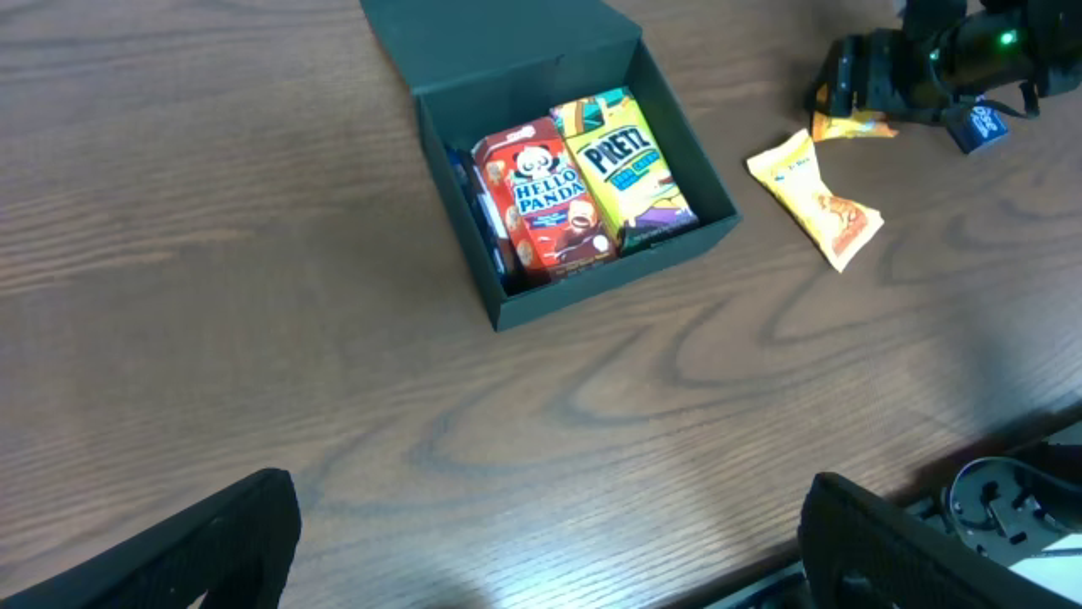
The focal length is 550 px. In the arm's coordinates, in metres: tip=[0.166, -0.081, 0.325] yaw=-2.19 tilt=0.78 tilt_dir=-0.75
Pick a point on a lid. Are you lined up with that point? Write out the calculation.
Lid: pixel (460, 39)
Spot straight below the gripper: (485, 487)
Offset right in the picture ≈ -0.038 m
Offset up in the picture ≈ 0.351 m
Picture right, in the arm's axes = (cos(yaw), sin(yaw)) = (cos(-2.19), sin(-2.19)) = (-0.580, -0.814)
Picture up, in the arm's axes = (-sin(yaw), cos(yaw)) = (0.814, -0.580)
Move = offset right × picture right + offset up × picture up = -0.038 × (-0.580, -0.814) + 0.351 × (0.814, -0.580) = (0.308, -0.173) m
New position = tip + move = (0.166, -0.081) + (0.308, -0.173) = (0.474, -0.254) m
Length of the move = √(0.308² + (-0.173)²) = 0.353 m
Lined up (within 0.02 m)? 0.353 ≥ 0.02, so no
